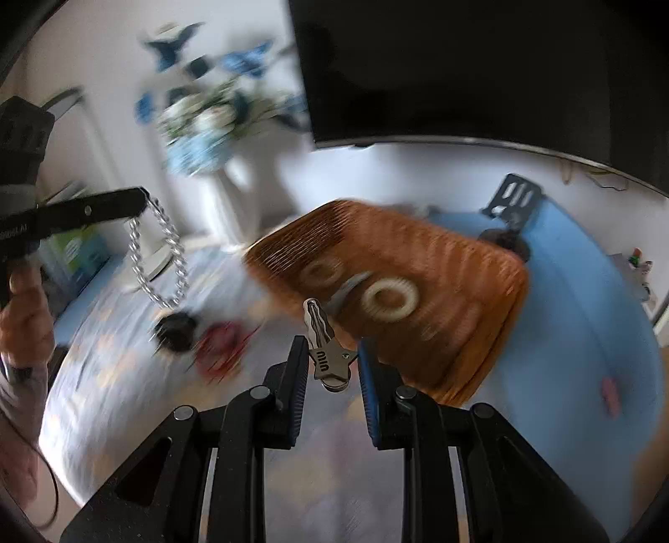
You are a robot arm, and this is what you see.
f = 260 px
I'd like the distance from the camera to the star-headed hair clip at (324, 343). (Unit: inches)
5.1 inches
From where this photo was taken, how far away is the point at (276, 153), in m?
0.408 meters
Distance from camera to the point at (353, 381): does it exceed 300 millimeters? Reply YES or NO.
NO
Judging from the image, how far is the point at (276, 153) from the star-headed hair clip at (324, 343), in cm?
38.8 centimeters
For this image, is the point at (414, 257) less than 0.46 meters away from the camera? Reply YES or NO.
YES
